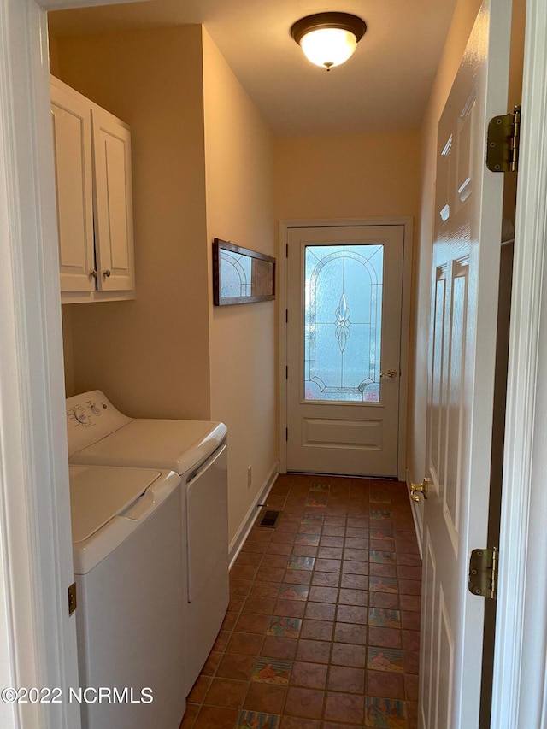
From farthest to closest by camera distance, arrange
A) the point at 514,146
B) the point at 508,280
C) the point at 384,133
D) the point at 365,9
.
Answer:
the point at 384,133
the point at 365,9
the point at 508,280
the point at 514,146

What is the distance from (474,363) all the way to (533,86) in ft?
1.45

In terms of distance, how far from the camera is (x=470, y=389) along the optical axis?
0.97 m

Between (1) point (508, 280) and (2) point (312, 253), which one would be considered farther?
(2) point (312, 253)

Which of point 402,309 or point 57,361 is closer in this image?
point 57,361

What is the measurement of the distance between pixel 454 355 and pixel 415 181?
10.5 feet

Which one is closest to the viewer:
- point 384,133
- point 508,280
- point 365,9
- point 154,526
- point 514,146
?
point 514,146

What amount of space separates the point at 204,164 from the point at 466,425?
6.22 feet

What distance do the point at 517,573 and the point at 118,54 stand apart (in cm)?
262

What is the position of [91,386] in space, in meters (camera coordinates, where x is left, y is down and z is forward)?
(0.90, 0.11, 2.69)

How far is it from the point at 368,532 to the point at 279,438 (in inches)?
50.4

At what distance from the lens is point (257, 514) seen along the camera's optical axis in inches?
144

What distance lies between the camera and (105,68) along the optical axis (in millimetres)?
2486

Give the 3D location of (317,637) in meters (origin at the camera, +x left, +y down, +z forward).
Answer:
(-0.20, 1.22, 2.41)

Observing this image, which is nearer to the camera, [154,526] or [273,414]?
[154,526]

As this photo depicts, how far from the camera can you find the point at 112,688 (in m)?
1.39

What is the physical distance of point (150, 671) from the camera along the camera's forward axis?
5.35ft

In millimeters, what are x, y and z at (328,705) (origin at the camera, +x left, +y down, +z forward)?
(-207, 1278, 2025)

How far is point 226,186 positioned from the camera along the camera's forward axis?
2.84 m

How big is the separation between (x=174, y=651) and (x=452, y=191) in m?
1.68

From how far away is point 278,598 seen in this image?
8.87 ft

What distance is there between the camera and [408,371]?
4.21 meters

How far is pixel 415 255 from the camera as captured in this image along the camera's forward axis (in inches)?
159
